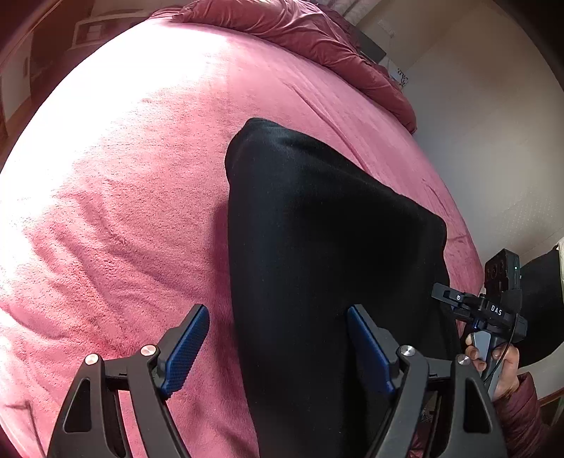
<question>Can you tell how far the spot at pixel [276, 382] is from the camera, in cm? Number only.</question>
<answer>10.0</answer>
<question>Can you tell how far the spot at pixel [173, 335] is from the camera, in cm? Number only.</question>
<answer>8.5</answer>
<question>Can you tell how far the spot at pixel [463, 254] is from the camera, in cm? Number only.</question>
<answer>69.3</answer>
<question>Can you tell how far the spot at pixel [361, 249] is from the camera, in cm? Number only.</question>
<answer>15.3</answer>
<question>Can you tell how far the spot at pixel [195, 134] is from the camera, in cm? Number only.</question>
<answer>21.7</answer>
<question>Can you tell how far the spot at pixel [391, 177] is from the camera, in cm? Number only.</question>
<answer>45.7</answer>
